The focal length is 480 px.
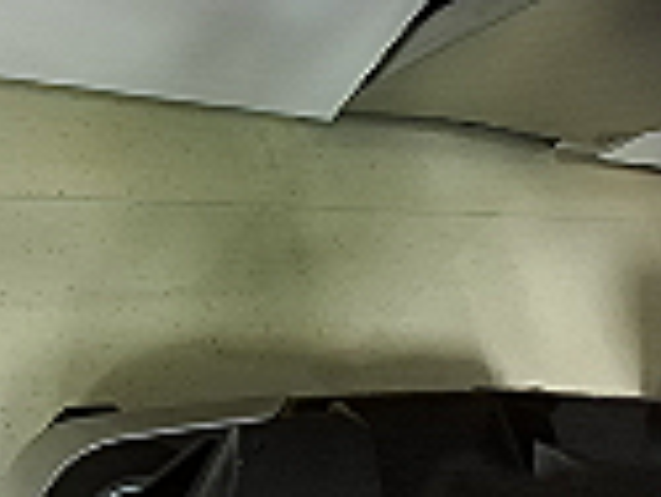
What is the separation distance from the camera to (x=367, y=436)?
1.214 ft

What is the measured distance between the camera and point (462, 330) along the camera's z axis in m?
0.83

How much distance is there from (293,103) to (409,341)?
0.40m

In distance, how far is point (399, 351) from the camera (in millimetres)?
752

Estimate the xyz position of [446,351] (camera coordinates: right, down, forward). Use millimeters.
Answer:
(189, 169, 795)

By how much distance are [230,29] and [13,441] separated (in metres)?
0.50

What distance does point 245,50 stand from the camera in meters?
0.55

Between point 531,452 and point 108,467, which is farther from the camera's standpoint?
point 531,452

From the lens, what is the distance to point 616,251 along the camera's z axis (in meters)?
1.12

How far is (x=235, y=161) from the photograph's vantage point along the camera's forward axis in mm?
728

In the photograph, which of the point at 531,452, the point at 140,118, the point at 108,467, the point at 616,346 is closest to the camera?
the point at 108,467

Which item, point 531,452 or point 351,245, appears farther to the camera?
point 351,245

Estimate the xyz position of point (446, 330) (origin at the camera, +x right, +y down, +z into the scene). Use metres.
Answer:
(0.193, 0.137, 0.811)

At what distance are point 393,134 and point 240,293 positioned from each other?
44.3 centimetres

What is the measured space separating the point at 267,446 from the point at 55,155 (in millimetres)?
493

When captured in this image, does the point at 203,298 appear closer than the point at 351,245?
Yes

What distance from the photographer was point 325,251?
75.0 cm

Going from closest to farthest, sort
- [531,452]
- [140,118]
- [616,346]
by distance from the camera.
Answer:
1. [531,452]
2. [140,118]
3. [616,346]

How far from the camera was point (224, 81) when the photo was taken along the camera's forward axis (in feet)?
1.95

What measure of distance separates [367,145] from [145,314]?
0.49 meters

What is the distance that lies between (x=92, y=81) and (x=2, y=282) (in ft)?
0.84

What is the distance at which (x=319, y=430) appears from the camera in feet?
1.17

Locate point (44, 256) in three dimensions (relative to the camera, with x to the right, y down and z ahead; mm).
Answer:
(-346, 10, 566)
